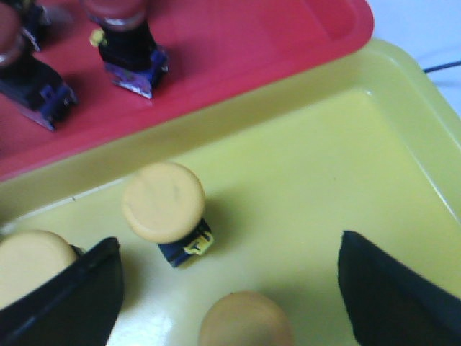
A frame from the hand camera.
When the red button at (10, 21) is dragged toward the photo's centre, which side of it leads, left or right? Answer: right
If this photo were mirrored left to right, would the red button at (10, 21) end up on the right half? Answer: yes
